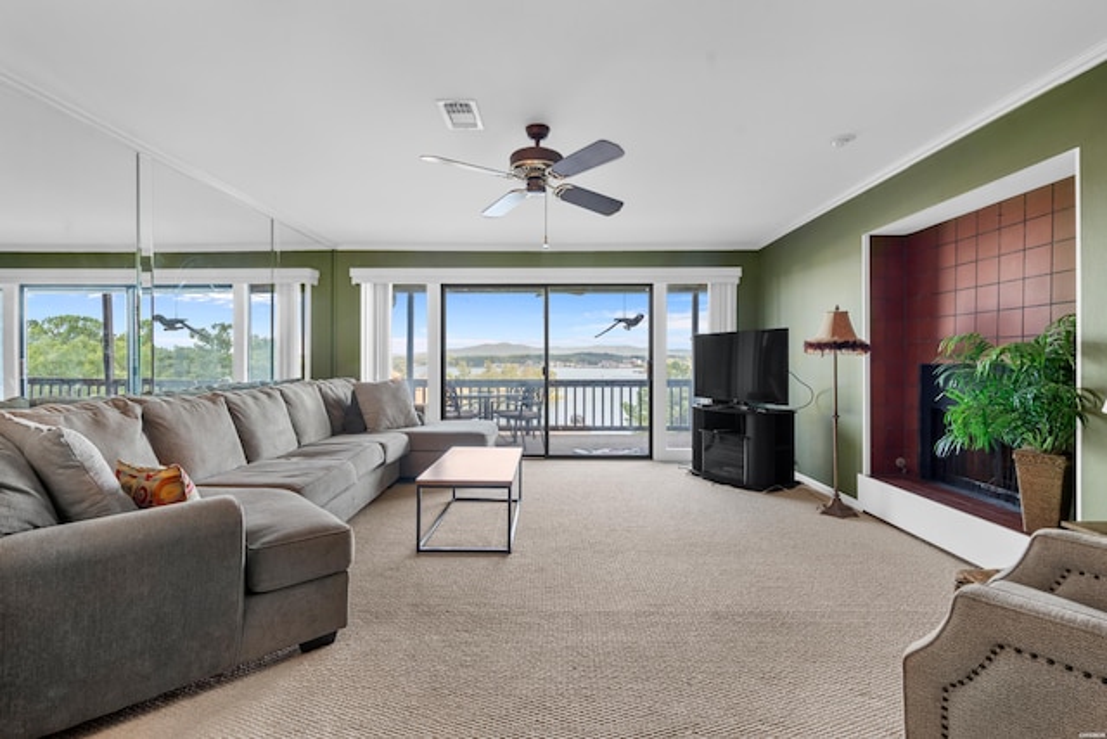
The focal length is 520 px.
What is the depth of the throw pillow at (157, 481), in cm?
185.2
